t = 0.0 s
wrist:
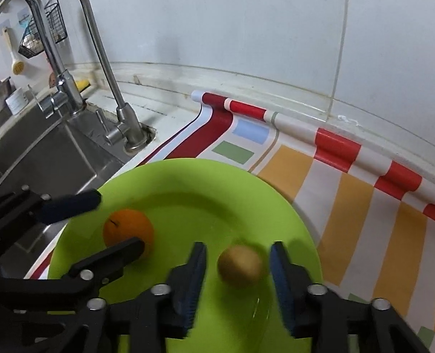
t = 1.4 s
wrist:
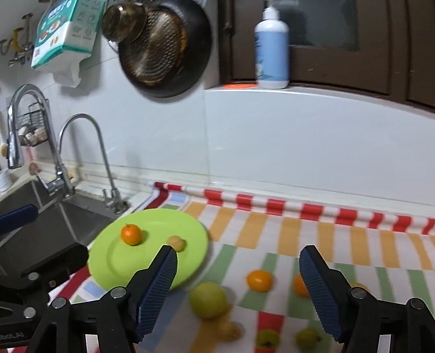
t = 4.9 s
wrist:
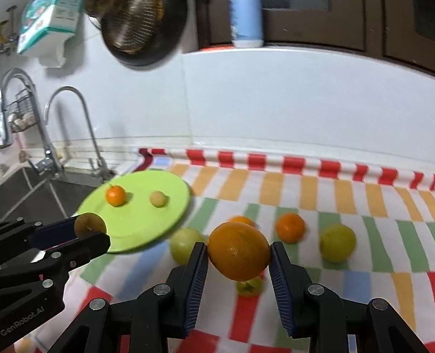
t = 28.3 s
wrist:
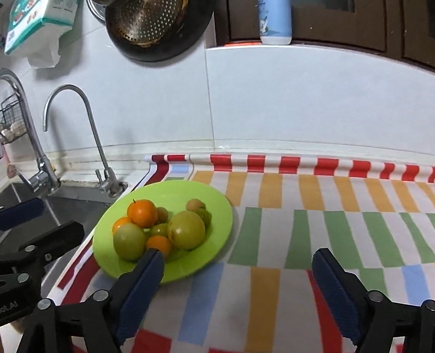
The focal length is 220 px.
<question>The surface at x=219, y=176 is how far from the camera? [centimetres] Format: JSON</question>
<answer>{"result_cm": 44.6}</answer>
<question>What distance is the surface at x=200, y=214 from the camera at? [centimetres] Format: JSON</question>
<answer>{"result_cm": 31.5}</answer>
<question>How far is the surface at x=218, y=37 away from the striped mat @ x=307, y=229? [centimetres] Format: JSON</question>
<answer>{"result_cm": 40.3}</answer>
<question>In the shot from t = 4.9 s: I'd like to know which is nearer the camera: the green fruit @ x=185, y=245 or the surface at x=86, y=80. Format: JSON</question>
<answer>{"result": "green fruit @ x=185, y=245"}</answer>
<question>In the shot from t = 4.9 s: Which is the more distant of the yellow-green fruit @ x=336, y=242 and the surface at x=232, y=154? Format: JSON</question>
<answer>{"result": "surface at x=232, y=154"}</answer>
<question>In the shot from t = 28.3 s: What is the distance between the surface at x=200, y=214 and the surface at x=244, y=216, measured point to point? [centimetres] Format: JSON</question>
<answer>{"result_cm": 6.9}</answer>
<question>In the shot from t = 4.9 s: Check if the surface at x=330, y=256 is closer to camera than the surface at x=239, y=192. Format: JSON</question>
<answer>{"result": true}</answer>
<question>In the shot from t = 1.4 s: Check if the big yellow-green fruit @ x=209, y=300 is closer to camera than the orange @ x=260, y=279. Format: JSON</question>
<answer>{"result": true}</answer>
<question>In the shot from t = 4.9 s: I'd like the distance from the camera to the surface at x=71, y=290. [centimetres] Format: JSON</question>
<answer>{"result_cm": 23.3}</answer>
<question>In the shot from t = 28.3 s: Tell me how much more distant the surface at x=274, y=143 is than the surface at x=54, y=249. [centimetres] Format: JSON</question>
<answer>{"result_cm": 32.6}</answer>
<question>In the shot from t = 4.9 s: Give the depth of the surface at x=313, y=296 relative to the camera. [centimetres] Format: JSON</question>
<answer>{"result_cm": 6.2}</answer>
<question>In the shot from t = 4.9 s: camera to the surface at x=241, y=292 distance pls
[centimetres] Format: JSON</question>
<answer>{"result_cm": 21.5}</answer>
